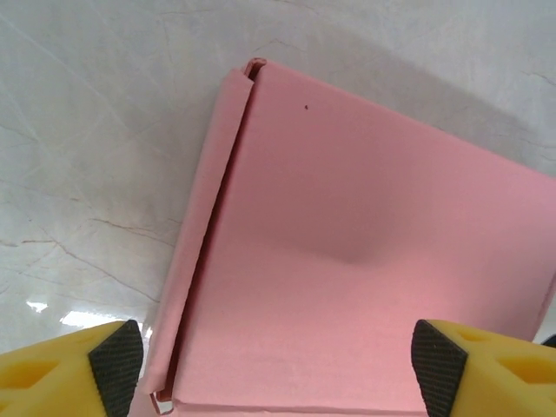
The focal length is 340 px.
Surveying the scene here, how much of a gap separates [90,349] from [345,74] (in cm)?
13.2

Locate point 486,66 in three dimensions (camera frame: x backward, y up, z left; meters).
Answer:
(-0.162, 0.069, -0.102)

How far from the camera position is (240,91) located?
0.112 meters

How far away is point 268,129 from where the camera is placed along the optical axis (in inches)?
4.55

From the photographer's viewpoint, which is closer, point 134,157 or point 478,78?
point 134,157

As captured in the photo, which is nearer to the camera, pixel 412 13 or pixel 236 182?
pixel 236 182

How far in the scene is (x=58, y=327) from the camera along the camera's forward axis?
0.132m

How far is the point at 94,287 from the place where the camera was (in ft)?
0.436

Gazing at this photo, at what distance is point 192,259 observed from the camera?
0.130 m

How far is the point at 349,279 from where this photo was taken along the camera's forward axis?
0.136 meters

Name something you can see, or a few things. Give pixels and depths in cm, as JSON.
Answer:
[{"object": "paper box", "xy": [365, 261], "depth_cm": 13.6}]

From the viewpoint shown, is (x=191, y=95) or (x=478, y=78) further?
(x=478, y=78)

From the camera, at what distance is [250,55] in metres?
0.131

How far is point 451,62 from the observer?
15.6 centimetres

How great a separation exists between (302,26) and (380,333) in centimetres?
13.3

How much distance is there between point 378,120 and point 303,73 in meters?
0.036

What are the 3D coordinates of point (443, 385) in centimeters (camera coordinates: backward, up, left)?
(-7.7, -4.0, -3.9)

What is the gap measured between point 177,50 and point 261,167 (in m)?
0.053
